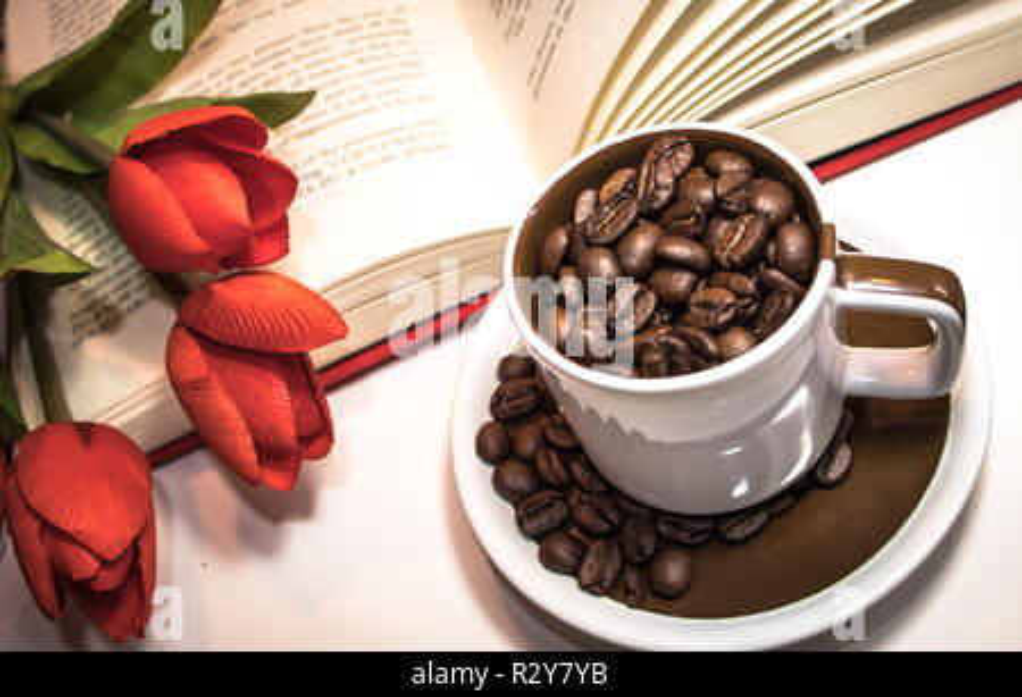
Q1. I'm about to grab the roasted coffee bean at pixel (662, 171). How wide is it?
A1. around 0.7 centimetres

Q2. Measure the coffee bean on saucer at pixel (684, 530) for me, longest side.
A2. around 1.2 centimetres

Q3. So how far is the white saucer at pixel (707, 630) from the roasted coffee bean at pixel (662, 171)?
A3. around 9.6 centimetres

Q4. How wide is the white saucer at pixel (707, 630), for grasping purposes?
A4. around 10.1 centimetres

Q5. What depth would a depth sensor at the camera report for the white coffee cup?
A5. around 24.8 centimetres

